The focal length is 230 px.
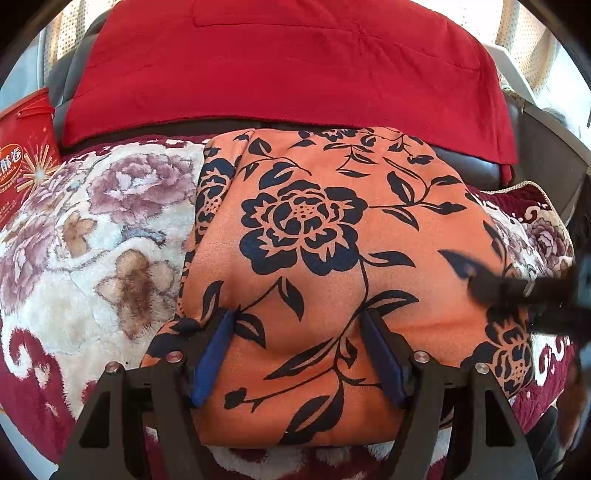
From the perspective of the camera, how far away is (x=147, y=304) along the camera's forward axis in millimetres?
138

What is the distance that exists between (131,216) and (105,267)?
0.200 ft

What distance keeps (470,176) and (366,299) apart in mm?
618

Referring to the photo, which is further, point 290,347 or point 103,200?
point 103,200

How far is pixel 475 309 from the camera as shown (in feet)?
0.324

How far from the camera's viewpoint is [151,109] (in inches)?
13.13

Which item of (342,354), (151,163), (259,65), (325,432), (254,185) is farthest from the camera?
(259,65)

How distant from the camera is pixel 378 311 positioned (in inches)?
4.17

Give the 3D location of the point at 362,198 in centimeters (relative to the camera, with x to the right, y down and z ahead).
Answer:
(4.5, -3.5, 13.9)

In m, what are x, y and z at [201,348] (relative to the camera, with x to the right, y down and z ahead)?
(-0.036, 0.038, 0.078)

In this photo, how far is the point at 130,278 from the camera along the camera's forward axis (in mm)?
143

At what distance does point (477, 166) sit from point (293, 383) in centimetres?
69.8

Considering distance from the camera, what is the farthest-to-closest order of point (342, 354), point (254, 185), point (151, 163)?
1. point (151, 163)
2. point (254, 185)
3. point (342, 354)

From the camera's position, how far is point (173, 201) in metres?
0.204

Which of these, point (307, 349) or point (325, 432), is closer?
point (325, 432)

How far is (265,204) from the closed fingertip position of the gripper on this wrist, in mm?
66

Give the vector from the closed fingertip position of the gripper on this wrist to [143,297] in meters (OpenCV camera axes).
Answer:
(-0.111, -0.001, 0.009)

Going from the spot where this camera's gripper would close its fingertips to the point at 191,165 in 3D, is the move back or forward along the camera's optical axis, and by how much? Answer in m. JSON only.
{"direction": "forward", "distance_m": 0.115}

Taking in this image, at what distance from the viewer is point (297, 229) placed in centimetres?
12.6

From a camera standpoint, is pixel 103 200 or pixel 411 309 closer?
pixel 411 309

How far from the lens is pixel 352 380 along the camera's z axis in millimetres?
88

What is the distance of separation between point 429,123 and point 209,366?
1.958 feet

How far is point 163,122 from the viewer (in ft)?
1.148

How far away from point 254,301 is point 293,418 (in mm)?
60

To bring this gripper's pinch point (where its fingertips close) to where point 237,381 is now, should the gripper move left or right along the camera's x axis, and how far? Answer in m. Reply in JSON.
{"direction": "left", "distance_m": 0.026}

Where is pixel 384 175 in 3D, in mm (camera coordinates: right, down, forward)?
(70, -59, 156)

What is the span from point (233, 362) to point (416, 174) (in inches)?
7.40
